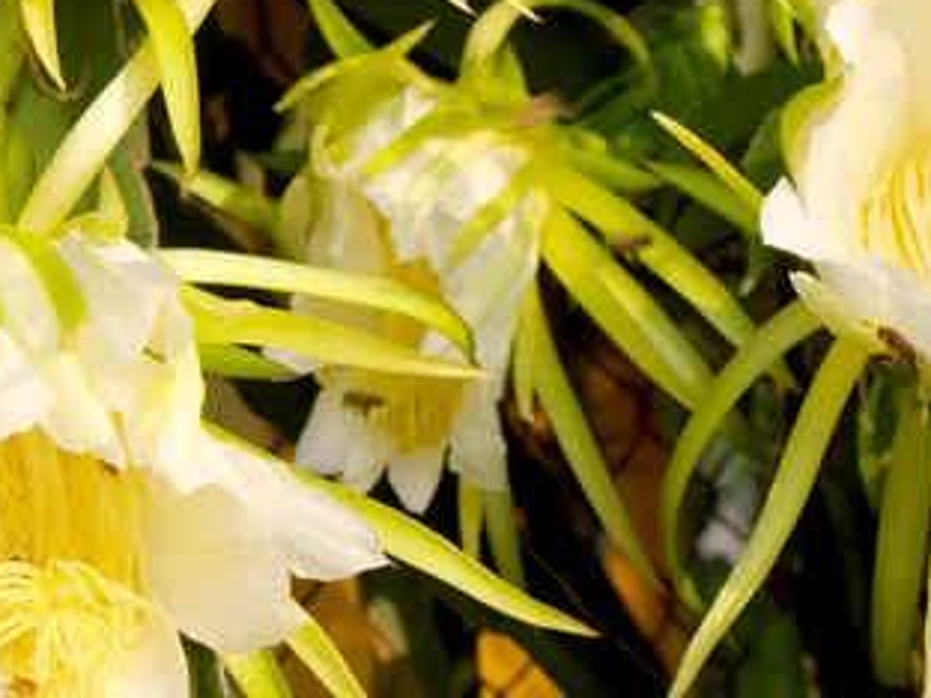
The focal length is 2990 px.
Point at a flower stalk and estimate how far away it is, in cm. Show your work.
Location: (902, 544)
Endpoints: (890, 684), (914, 395)
Size in the image = sqrt((914 - 890)^2 + (684 - 395)^2) = 290 px
Real size: about 10.4 cm
Depth = focal length * real size / size in the image = 2990 * 10.4 / 290 = 107.2 cm
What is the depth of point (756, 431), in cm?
122.2
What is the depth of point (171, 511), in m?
1.000
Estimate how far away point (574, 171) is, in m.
1.163
